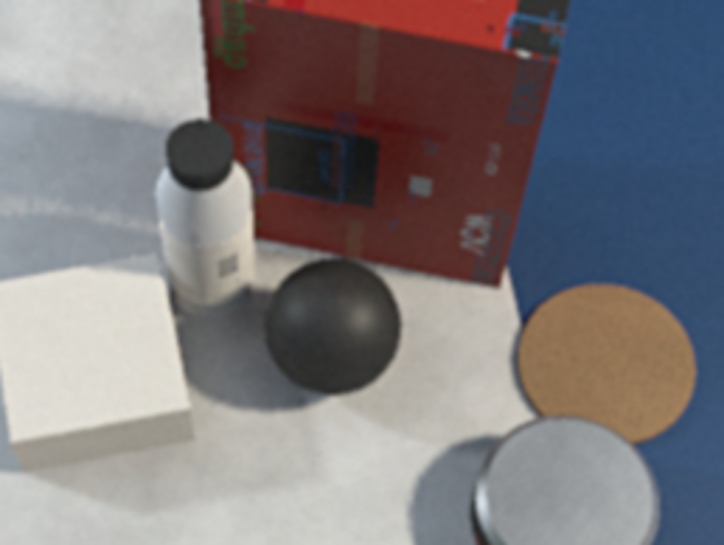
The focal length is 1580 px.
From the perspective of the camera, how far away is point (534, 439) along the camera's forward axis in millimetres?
739

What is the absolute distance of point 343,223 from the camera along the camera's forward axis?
79.1 centimetres

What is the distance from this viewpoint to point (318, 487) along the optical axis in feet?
2.49

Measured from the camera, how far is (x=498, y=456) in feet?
2.41

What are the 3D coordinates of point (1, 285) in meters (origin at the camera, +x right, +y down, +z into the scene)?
(-0.175, 0.006, 0.762)

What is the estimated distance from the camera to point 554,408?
781mm

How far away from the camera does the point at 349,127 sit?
0.72m

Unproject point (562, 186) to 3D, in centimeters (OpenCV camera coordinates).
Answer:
(10.6, -4.5, 84.7)

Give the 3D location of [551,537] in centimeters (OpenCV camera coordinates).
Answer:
(8.6, 12.1, 71.6)

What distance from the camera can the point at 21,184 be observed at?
835 millimetres

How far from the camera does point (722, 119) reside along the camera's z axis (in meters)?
0.87

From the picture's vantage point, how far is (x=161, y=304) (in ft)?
2.49
